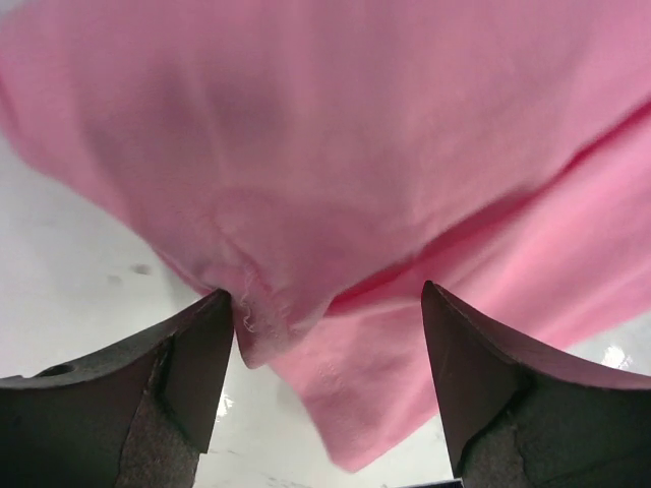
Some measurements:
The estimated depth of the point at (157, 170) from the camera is 12.1cm.
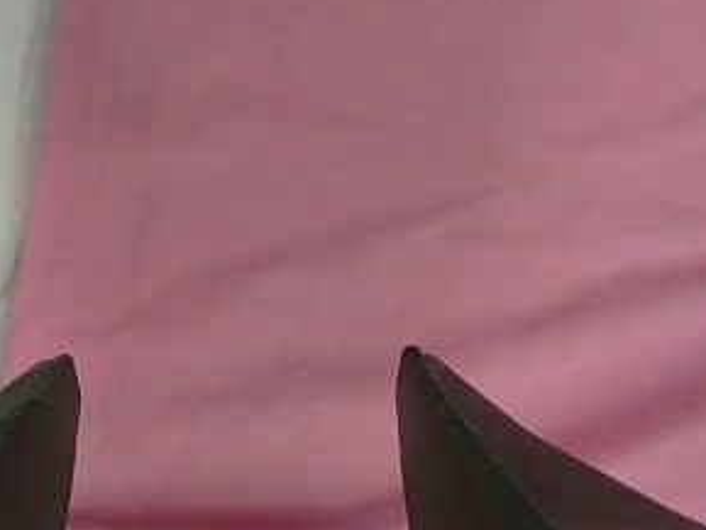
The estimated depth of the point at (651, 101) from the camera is 27.2cm.
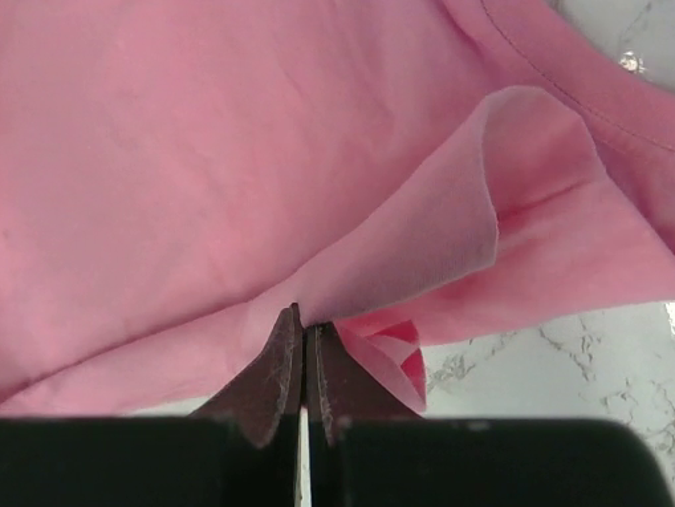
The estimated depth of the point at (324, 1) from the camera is 21.2cm.
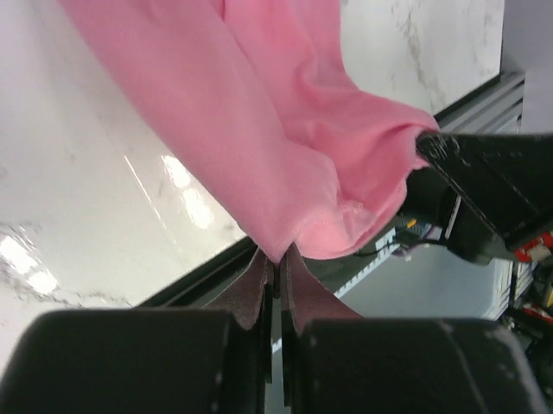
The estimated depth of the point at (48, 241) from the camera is 22.4cm.
